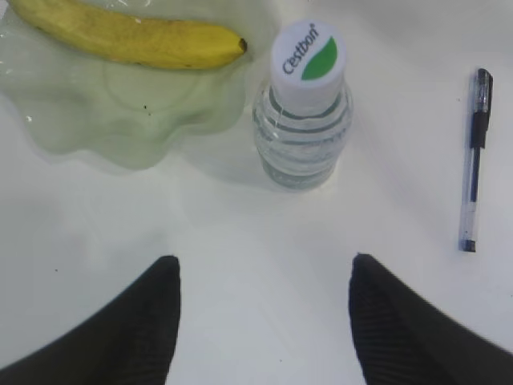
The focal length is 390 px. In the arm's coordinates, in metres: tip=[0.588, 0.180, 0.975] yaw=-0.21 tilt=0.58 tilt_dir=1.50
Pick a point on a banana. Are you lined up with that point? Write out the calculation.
Banana: at (128, 35)
Going straight down, the gripper lands at: (283, 269)
Error right in the image: about -0.129 m
Error up in the image: about 0.192 m
Image right, in the arm's axes = (cos(yaw), sin(yaw)) = (cos(-0.21), sin(-0.21)) = (0.978, -0.208)
Image up, in the arm's axes = (-sin(yaw), cos(yaw)) = (0.208, 0.978)
Move = error right * image right + error up * image up = -0.129 * (0.978, -0.208) + 0.192 * (0.208, 0.978) = (-0.086, 0.215) m
Goal = tip + move = (0.588, 0.180) + (-0.086, 0.215) = (0.502, 0.395) m
Length of the move = sqrt((-0.086)^2 + 0.215^2) = 0.232 m
Lined up (within 0.02 m)? 0.232 >= 0.02, so no
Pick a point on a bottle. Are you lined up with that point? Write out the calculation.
Bottle: at (308, 60)
Going straight down, the gripper lands at: (283, 269)
Error right in the image: about 0.015 m
Error up in the image: about 0.088 m
Image right, in the arm's axes = (cos(yaw), sin(yaw)) = (cos(-0.21), sin(-0.21)) = (0.978, -0.208)
Image up, in the arm's axes = (-sin(yaw), cos(yaw)) = (0.208, 0.978)
Move = error right * image right + error up * image up = 0.015 * (0.978, -0.208) + 0.088 * (0.208, 0.978) = (0.033, 0.083) m
Goal = tip + move = (0.588, 0.180) + (0.033, 0.083) = (0.621, 0.263) m
Length of the move = sqrt(0.033^2 + 0.083^2) = 0.089 m
Lined up (within 0.02 m)? 0.089 >= 0.02, so no
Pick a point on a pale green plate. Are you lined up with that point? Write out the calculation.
Pale green plate: at (120, 120)
Going straight down, the gripper lands at: (283, 269)
Error right in the image: about -0.143 m
Error up in the image: about 0.127 m
Image right, in the arm's axes = (cos(yaw), sin(yaw)) = (cos(-0.21), sin(-0.21)) = (0.978, -0.208)
Image up, in the arm's axes = (-sin(yaw), cos(yaw)) = (0.208, 0.978)
Move = error right * image right + error up * image up = -0.143 * (0.978, -0.208) + 0.127 * (0.208, 0.978) = (-0.113, 0.154) m
Goal = tip + move = (0.588, 0.180) + (-0.113, 0.154) = (0.475, 0.334) m
Length of the move = sqrt((-0.113)^2 + 0.154^2) = 0.191 m
Lined up (within 0.02 m)? 0.191 >= 0.02, so no
